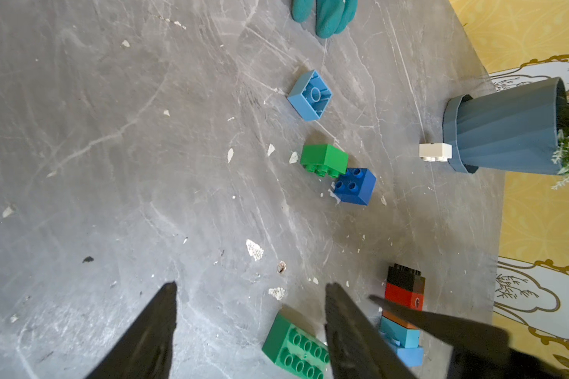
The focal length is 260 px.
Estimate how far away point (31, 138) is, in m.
0.146
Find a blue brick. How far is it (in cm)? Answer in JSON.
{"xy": [310, 95], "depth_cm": 24.2}
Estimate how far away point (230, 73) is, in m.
0.219
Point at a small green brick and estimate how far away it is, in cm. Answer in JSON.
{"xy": [292, 348], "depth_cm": 22.2}
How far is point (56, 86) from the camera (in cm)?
15.3
